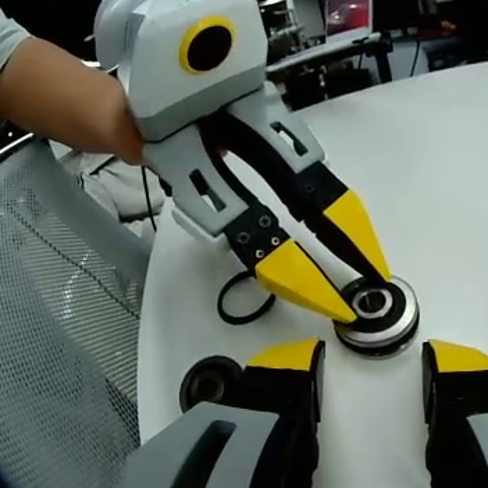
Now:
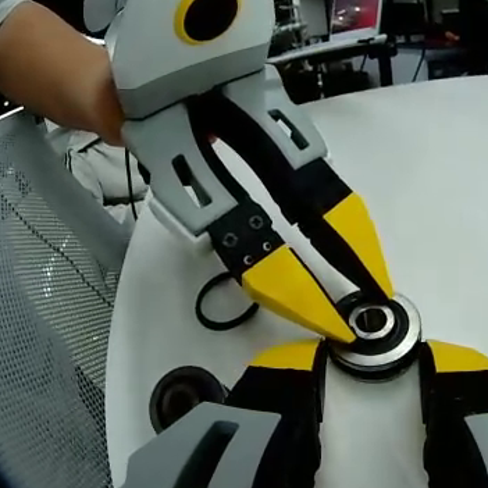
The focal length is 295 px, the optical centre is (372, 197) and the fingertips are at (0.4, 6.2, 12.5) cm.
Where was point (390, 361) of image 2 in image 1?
[390, 336]
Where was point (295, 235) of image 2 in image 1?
[301, 230]
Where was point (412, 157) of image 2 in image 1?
[411, 151]
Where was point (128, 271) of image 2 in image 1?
[153, 276]
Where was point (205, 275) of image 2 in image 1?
[225, 274]
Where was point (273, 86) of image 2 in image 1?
[272, 101]
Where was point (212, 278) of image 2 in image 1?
[232, 277]
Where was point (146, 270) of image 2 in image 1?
[170, 272]
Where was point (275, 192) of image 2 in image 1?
[282, 194]
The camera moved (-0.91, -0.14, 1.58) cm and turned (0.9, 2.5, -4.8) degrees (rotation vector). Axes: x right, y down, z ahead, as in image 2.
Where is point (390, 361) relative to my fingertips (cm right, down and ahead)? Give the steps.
In image 1: (390, 336)
Lens distortion: large, but it has little effect on this depth
Without the rotation = (390, 336) rotated by (-0.9, -2.5, 4.8) degrees = (365, 342)
Disparity in x = 365 - 390 = -25 px
Pixels from centre = 365 - 372 = -7 px
Depth = (focal length * move right - pixels from centre * move ahead) / disparity = (295 * (-0.91) - (-7) * 1.58) / (-25) = (-268.45 - (-11.06)) / (-25) = -257.39 / (-25) = 10.3 cm
Right of the camera ≈ 0.7 cm
Down from the camera ≈ 6.4 cm
From the fingertips = (right, down, depth) - fingertips = (0.7, 6.4, 10.3) - (0.4, 6.2, 12.5) = (0.3, 0.2, -2.2) cm
If I closed now, would that point be between the fingertips? yes
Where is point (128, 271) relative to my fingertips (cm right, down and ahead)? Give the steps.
In image 1: (153, 276)
Lens distortion: too large to triangulate
Depth by eye ≈ 17.1 cm
Right of the camera ≈ -19.6 cm
Down from the camera ≈ 6.0 cm
From the fingertips = (right, down, depth) - fingertips = (-19.6, 6.0, 17.1) - (0.4, 6.2, 12.5) = (-20.0, -0.2, 4.6) cm
If I closed now, would that point be between the fingertips? no
